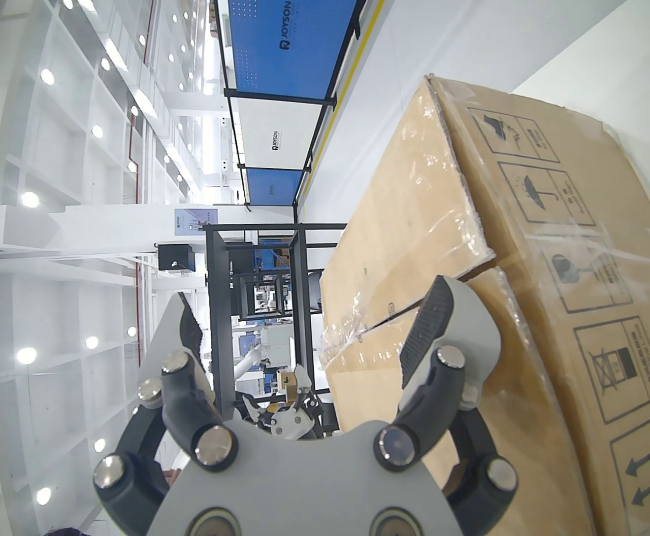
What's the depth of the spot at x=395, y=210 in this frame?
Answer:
approximately 0.165 m
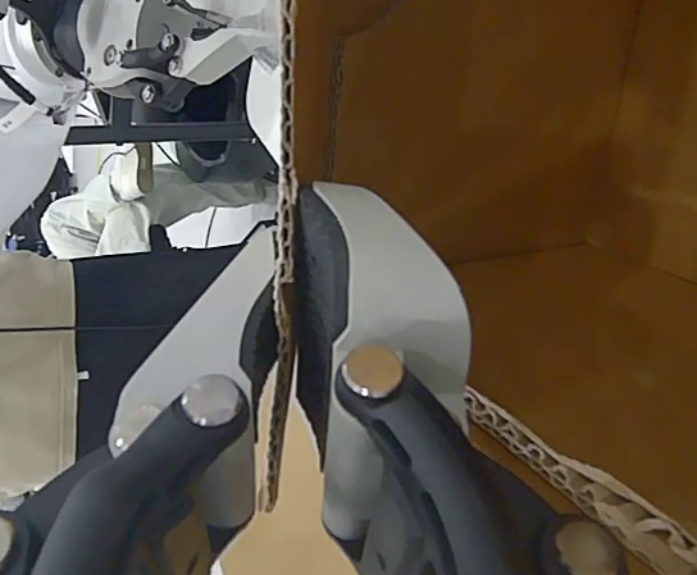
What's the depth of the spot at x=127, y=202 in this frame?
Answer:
approximately 1.329 m
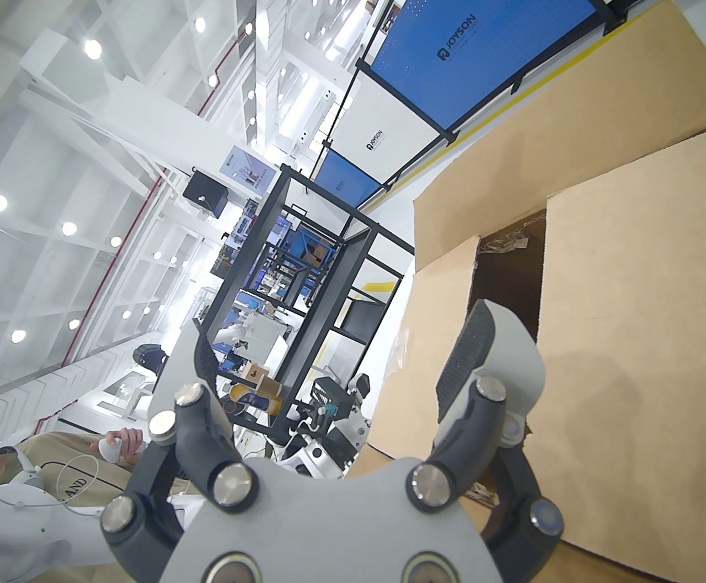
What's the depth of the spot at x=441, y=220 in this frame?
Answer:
approximately 0.351 m
